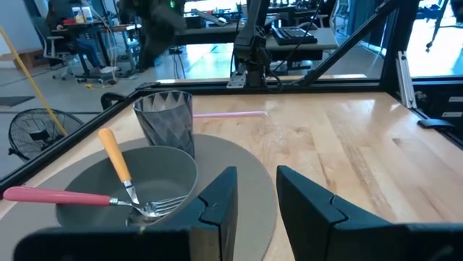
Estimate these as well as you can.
(1) How long is a straight line from the fingertips to the grey bowl located at <170, 174>?
Solution: 280 millimetres
